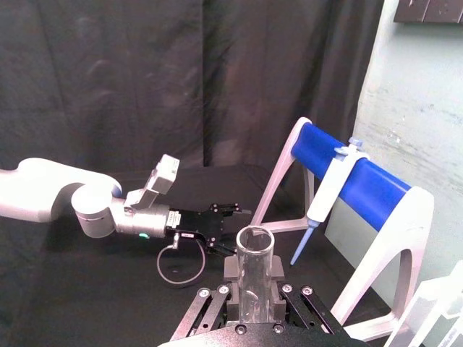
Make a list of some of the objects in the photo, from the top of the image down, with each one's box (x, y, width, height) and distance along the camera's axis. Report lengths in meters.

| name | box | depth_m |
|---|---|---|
| black curtain | [0, 0, 383, 337] | 0.731 |
| blue and white pipette | [290, 137, 79, 129] | 0.406 |

